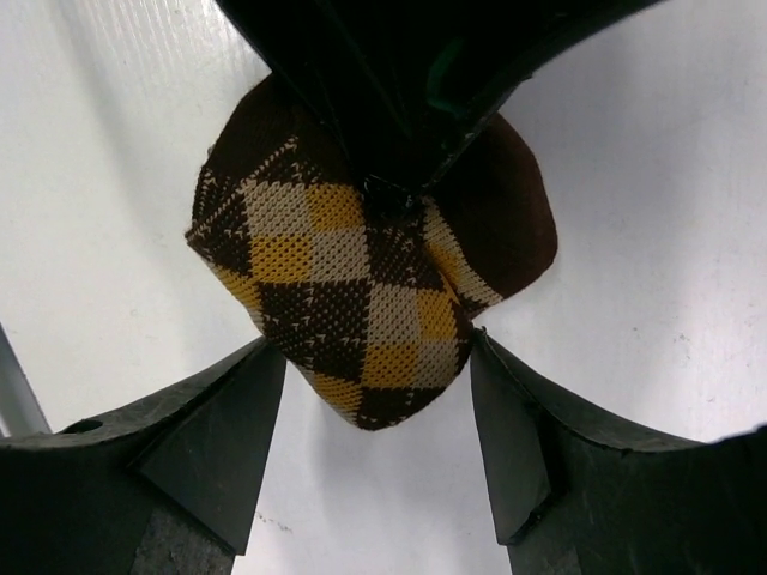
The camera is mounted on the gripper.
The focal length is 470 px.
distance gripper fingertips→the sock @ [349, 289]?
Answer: approx. 36 millimeters
